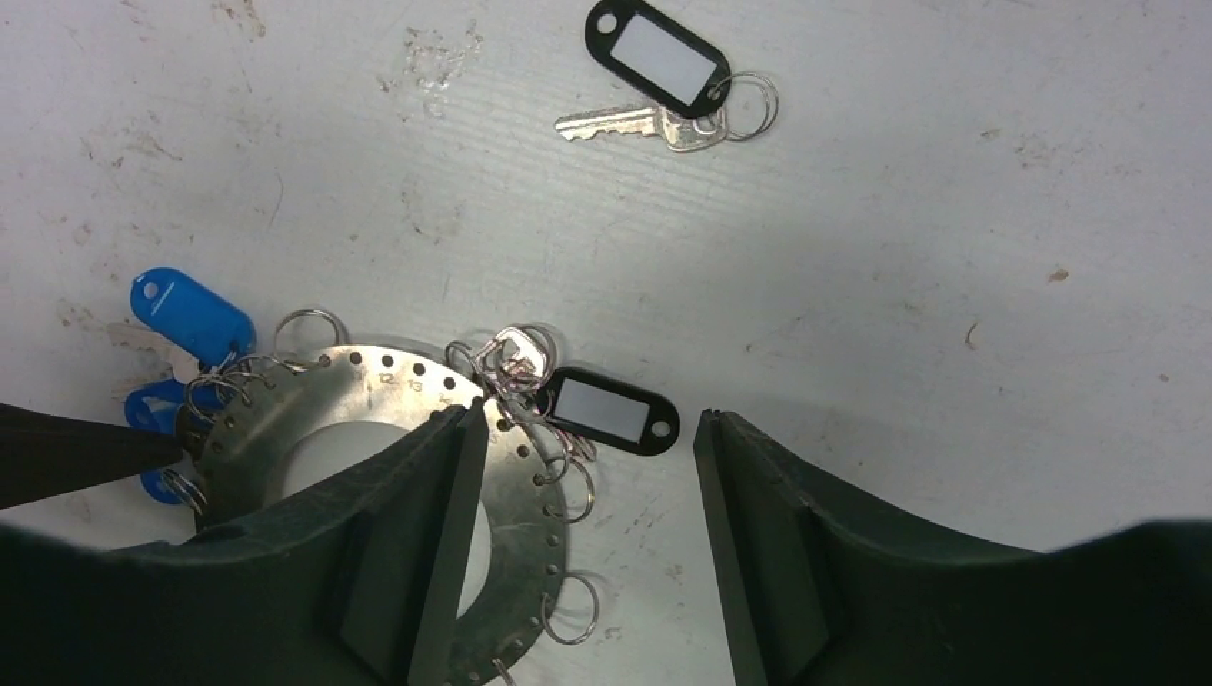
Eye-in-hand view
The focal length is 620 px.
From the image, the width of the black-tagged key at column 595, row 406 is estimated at 22 millimeters.
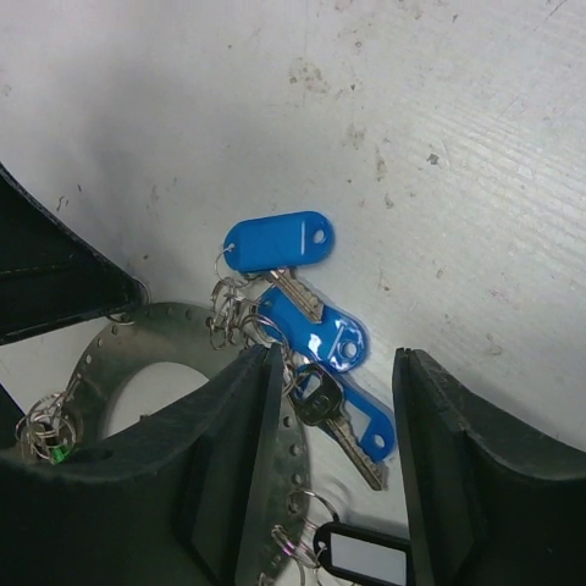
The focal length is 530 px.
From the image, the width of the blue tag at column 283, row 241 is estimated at 21 millimeters.
